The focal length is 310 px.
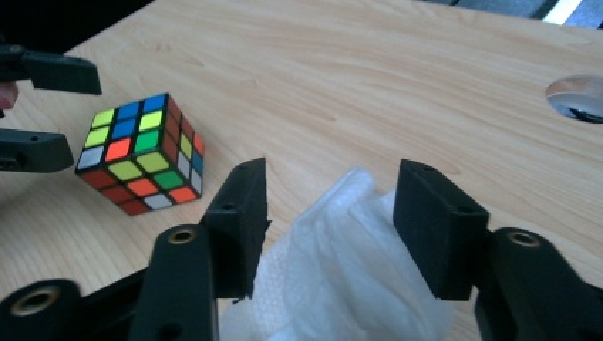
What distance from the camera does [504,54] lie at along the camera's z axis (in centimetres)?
25.2

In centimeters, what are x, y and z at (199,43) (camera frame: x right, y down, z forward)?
(-12.1, -15.2, 36.9)

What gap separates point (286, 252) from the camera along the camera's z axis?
0.590ft

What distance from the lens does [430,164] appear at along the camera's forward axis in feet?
0.667

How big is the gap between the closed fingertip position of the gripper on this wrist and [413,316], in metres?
0.066

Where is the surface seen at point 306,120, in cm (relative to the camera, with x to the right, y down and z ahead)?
(0.4, -4.1, 25.2)

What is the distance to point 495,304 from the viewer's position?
0.204 ft

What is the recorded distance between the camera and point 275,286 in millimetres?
169

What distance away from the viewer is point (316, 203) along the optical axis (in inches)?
7.74

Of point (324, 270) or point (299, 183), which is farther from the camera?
point (299, 183)

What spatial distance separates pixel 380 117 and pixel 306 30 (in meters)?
0.160

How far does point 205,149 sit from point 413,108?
16.8 cm

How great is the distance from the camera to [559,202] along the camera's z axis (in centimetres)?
17.1

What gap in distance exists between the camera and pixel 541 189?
7.00 inches

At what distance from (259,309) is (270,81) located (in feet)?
0.670

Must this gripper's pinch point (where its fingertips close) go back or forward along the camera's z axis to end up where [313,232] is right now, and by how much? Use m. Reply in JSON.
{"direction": "forward", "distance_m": 0.068}

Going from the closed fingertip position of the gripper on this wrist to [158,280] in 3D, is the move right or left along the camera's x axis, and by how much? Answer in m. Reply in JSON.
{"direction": "left", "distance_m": 0.034}

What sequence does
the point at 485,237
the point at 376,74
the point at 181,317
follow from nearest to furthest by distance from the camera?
the point at 181,317
the point at 485,237
the point at 376,74

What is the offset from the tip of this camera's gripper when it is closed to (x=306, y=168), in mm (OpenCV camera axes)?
(-5, -8, 109)

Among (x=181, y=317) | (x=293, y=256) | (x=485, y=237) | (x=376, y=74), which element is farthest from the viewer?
(x=376, y=74)

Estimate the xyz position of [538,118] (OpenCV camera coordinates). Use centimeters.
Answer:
(16.1, -3.5, 20.8)

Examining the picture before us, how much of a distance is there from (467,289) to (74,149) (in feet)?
1.105

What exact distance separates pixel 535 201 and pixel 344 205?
0.355ft

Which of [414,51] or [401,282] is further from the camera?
[414,51]

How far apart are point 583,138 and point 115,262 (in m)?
0.312

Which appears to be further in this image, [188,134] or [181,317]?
[188,134]

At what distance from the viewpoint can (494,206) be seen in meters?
0.177
